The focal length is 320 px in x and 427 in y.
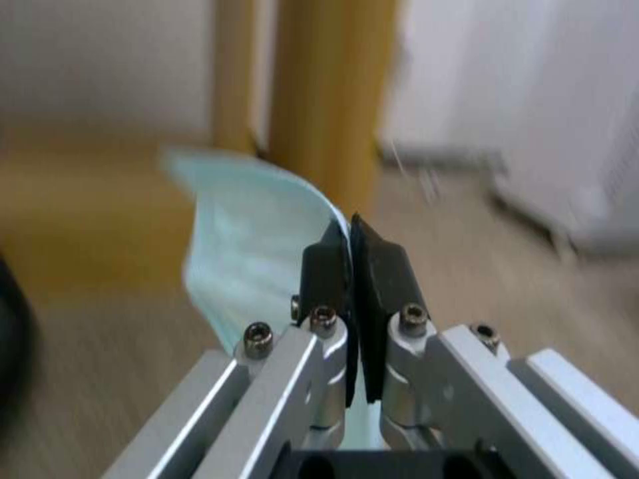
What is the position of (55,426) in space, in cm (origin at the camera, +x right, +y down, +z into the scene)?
(-26.9, 14.4, 32.4)

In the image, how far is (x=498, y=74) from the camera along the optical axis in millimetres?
1409

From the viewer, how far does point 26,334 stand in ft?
1.304

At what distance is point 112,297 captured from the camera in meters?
0.467

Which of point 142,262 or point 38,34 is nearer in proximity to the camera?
point 142,262

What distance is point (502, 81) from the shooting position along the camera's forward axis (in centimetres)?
143.6

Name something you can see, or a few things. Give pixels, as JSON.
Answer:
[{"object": "pale blue-white sheet", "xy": [253, 252]}]

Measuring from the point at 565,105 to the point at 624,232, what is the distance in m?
0.392

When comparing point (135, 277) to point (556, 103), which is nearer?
point (135, 277)

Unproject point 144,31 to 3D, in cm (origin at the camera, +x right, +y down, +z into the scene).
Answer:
(-41.2, -36.2, 75.0)

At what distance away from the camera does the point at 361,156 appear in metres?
0.388

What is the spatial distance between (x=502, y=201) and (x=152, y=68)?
1084mm

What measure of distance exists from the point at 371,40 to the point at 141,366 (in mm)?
392

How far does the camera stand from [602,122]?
808 millimetres

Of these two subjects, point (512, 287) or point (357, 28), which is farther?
point (512, 287)

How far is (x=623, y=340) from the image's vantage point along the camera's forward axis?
602 mm

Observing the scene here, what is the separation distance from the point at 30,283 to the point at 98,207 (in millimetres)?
113

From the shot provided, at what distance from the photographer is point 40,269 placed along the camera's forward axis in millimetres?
429
